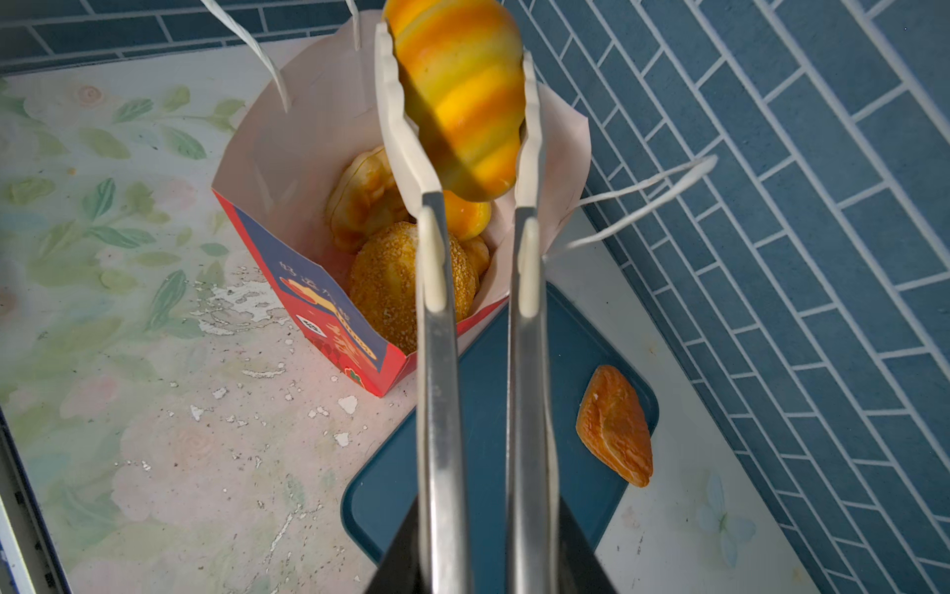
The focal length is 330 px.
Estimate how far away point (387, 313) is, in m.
0.266
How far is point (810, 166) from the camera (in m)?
0.339
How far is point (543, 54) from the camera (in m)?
0.533
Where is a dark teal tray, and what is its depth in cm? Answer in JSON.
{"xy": [384, 487], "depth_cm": 36.9}
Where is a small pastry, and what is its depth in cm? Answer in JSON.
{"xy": [384, 265], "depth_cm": 26.8}
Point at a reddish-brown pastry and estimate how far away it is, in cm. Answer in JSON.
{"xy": [611, 421], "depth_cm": 43.0}
